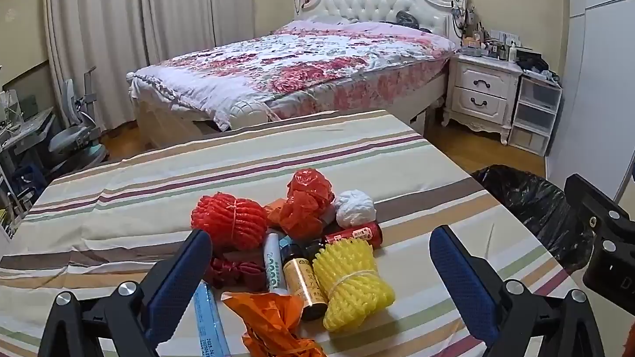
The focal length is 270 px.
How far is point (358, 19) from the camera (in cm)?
234.5
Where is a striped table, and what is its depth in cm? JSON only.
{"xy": [141, 195], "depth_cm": 33.4}
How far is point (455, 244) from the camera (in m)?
0.089
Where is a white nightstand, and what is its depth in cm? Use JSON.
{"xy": [482, 90], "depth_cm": 158.5}
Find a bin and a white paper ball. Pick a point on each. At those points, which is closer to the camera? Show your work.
Bin: at (530, 203), depth ≈ 40.3 cm
White paper ball: at (355, 208), depth ≈ 24.9 cm
Comparison: 24.9 < 40.3
Closer: white paper ball
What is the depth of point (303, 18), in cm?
278.8
